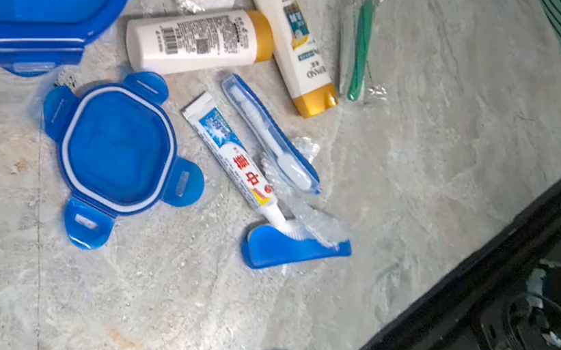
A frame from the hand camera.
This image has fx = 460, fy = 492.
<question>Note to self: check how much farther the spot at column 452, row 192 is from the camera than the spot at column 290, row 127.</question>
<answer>approximately 118 millimetres</answer>
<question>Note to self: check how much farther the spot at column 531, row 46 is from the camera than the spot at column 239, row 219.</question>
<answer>approximately 293 millimetres</answer>
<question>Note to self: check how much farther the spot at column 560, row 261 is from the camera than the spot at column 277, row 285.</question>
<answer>approximately 219 millimetres</answer>
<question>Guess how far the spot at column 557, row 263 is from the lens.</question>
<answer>approximately 585 millimetres</answer>
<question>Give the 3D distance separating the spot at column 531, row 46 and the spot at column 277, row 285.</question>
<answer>approximately 460 millimetres</answer>
